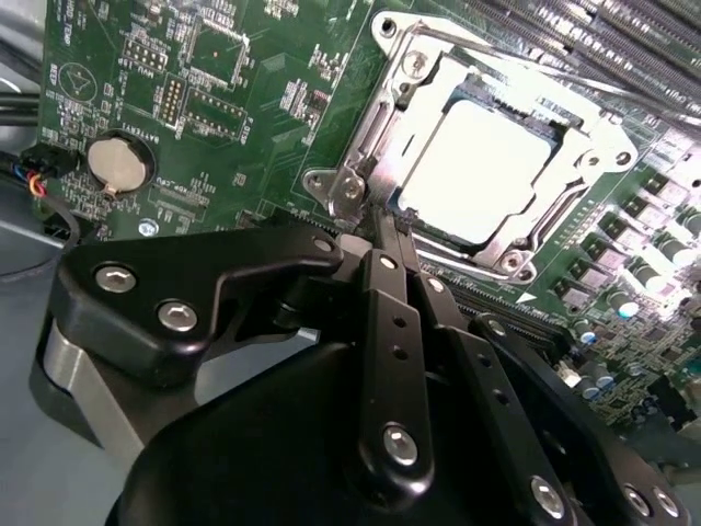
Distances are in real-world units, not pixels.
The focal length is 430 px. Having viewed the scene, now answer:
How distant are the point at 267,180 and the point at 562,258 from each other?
0.397 feet

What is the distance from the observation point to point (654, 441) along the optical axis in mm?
217

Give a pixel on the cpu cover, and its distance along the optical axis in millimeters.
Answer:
(383, 122), 141 millimeters

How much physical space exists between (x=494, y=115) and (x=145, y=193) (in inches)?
5.03

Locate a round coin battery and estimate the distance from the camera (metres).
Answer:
(116, 161), 0.150 metres

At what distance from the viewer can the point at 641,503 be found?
7.7cm

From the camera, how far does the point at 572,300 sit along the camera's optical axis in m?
0.18

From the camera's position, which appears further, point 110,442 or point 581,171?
point 581,171

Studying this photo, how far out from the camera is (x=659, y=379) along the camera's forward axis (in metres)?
0.21

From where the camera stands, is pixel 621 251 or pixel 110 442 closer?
pixel 110 442

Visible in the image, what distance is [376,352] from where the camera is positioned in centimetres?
7.9

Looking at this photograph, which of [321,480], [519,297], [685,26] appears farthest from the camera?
[519,297]

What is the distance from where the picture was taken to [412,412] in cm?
6.9

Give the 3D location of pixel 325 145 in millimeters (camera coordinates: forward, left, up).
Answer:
(152, 8, 40)

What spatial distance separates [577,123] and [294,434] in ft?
0.45

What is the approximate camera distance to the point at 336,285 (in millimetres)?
108

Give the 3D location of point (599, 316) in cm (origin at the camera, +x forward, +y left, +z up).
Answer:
(19.2, -11.2, -2.5)

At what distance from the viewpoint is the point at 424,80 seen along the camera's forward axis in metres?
0.13

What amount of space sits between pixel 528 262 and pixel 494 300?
0.074ft
